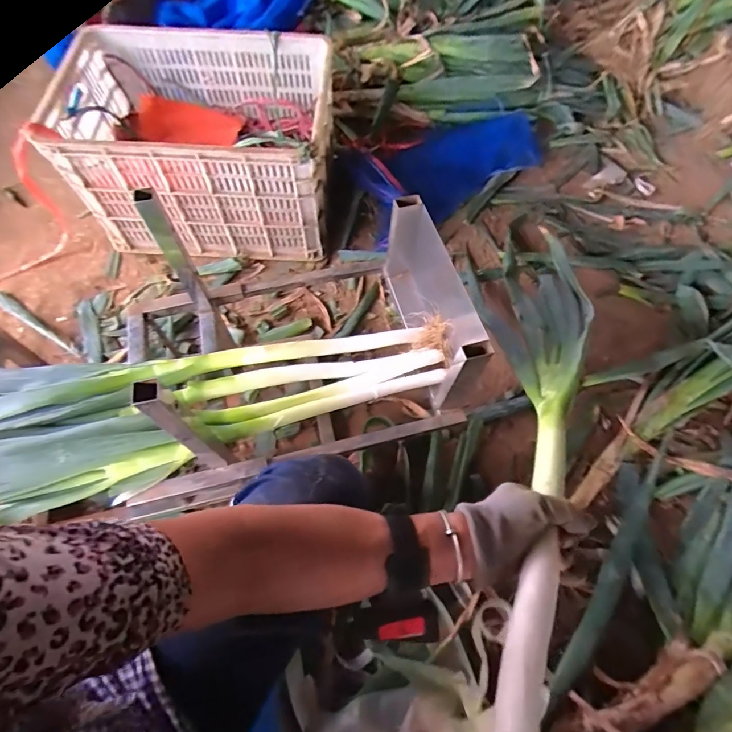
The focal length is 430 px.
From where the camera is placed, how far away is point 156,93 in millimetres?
1032

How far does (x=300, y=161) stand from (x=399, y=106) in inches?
19.74

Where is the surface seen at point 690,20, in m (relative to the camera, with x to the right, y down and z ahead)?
(0.883, -0.940, 1.181)

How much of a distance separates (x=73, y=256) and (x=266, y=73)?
614 mm

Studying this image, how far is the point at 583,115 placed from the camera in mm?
1187

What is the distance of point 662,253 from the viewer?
39.65 inches

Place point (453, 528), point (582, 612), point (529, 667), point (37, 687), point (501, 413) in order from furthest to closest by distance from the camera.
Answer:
point (501, 413)
point (582, 612)
point (453, 528)
point (529, 667)
point (37, 687)

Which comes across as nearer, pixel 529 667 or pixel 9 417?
pixel 529 667

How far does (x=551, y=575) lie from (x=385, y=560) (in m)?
0.137

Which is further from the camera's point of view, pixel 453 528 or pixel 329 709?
pixel 329 709

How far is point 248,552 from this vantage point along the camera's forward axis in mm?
304

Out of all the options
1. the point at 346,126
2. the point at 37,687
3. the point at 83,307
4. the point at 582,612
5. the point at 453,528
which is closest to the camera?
the point at 37,687

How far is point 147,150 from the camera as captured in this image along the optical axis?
2.490 feet

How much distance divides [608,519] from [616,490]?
0.202 feet

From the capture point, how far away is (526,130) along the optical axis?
1151mm

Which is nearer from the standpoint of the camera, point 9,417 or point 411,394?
point 9,417

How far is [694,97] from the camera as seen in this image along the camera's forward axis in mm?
1204

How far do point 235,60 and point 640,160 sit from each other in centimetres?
103.2

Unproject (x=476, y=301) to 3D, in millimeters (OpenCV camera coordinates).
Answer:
(245, -144, 965)

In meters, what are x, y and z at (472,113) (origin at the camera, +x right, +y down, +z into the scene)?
(0.281, -0.663, 1.142)

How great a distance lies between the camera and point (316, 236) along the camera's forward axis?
96.4cm

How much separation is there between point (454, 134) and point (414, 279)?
617 millimetres

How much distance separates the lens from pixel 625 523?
2.447 feet
